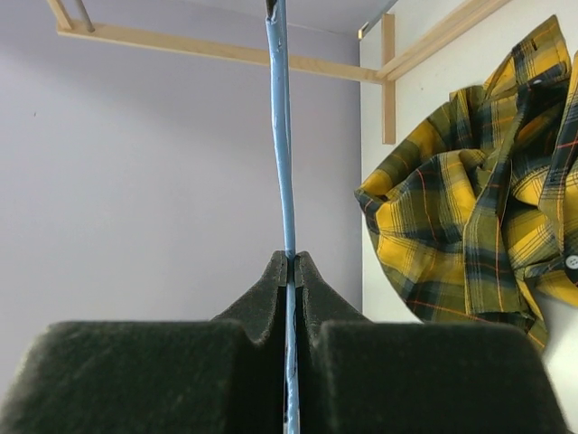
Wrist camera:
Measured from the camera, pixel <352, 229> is 0.893 m away.
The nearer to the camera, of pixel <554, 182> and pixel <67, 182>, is pixel <554, 182>.
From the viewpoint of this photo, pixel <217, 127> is 0.805 m away.
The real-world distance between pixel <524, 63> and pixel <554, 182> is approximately 0.224 m.
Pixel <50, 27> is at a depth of 0.714 m.
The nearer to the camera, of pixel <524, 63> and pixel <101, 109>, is pixel <524, 63>.
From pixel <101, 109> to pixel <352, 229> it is 0.625 m.
